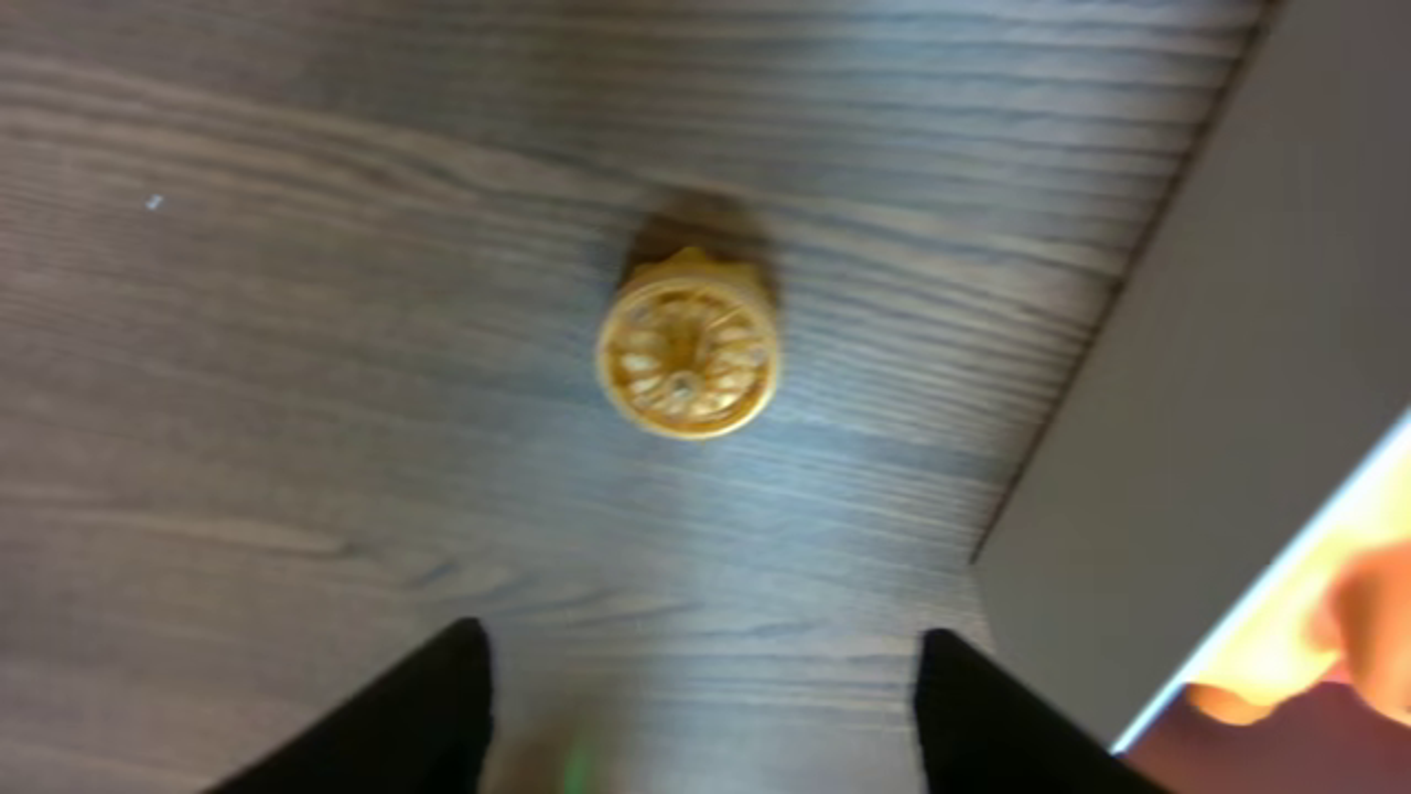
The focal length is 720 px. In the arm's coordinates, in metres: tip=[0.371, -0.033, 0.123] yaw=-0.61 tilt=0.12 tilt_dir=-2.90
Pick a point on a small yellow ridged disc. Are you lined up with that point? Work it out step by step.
Small yellow ridged disc: at (688, 340)
Going straight down, the gripper lands at: (737, 314)
Offset right in the picture ≈ -0.013 m
Offset up in the picture ≈ -0.008 m
Picture right, in the arm's axes = (cos(yaw), sin(yaw)) = (cos(-0.61), sin(-0.61)) = (0.820, -0.573)
Picture up, in the arm's axes = (-sin(yaw), cos(yaw)) = (0.573, 0.820)
Move = offset right * picture right + offset up * picture up = -0.013 * (0.820, -0.573) + (-0.008) * (0.573, 0.820) = (-0.015, 0.001) m
Goal = tip + move = (0.371, -0.033) + (-0.015, 0.001) = (0.356, -0.032) m
Distance to move = sqrt((-0.015)^2 + 0.001^2) = 0.015 m
Lined up (within 0.02 m)? 0.015 < 0.02, so yes
